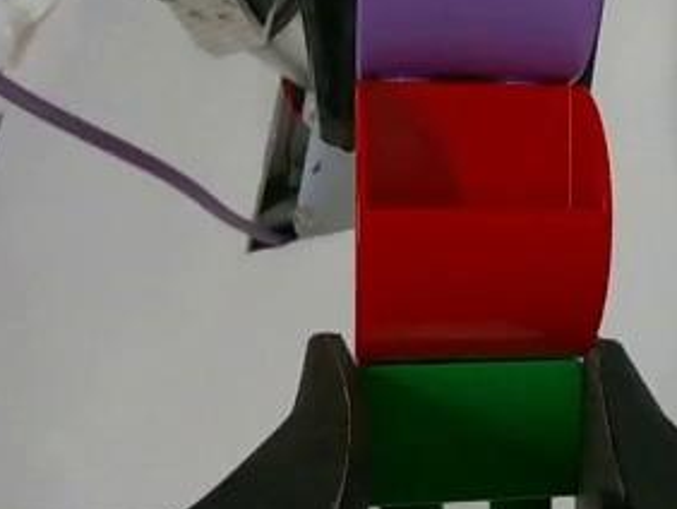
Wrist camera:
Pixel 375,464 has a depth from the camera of 0.095m.
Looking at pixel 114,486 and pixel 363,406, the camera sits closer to pixel 363,406.
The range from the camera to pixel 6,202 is 0.812m.
